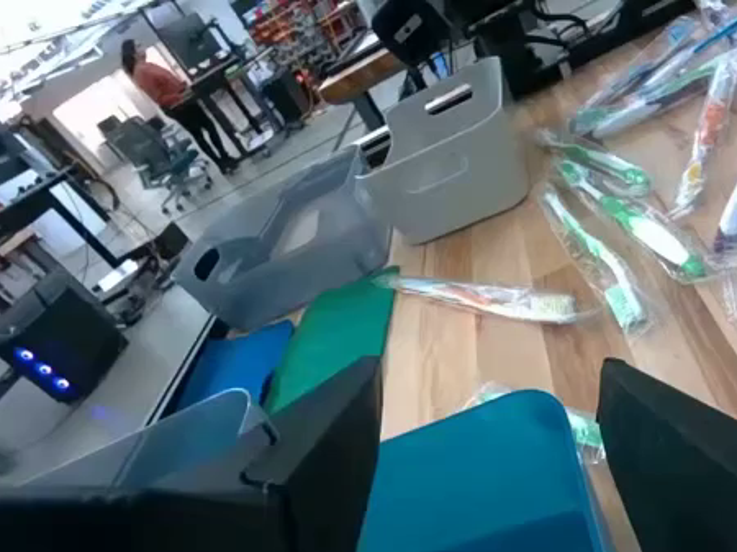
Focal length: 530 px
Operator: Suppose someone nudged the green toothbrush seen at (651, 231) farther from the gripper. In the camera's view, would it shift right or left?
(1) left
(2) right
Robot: 2
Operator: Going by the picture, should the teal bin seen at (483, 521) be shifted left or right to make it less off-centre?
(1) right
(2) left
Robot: 2
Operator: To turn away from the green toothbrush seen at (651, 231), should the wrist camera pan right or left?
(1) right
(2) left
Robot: 2
